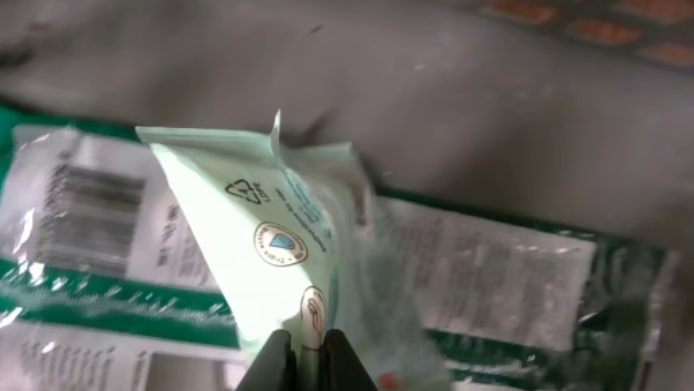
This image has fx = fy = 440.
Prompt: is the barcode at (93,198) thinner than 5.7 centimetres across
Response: Yes

